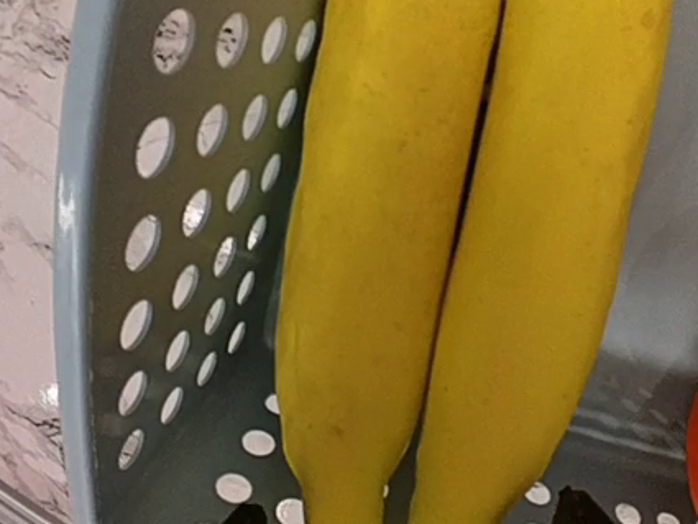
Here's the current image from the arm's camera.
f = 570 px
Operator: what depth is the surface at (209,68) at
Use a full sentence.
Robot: The camera's distance to the surface at (209,68) comes out to 7.9 cm.
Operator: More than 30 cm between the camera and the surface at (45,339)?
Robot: no
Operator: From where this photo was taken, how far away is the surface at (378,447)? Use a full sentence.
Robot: From the viewpoint of this photo, the surface at (378,447) is 9.9 cm away.
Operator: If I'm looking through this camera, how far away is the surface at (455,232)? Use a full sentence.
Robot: The range from the camera to the surface at (455,232) is 10.0 cm.
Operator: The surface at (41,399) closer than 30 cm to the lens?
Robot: yes
